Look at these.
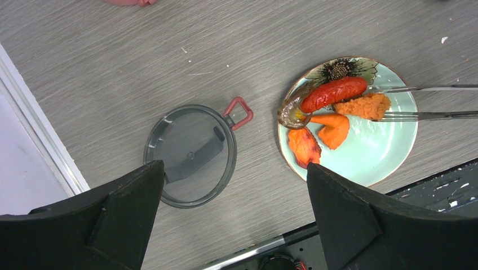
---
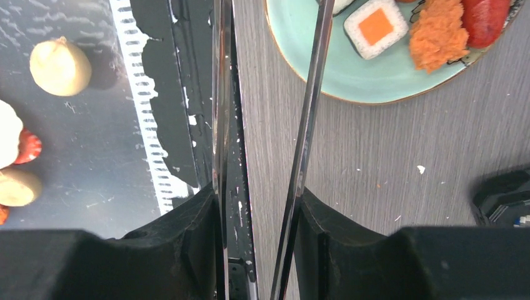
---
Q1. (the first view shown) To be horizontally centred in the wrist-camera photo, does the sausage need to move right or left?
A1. Left.

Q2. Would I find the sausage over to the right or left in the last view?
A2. Right.

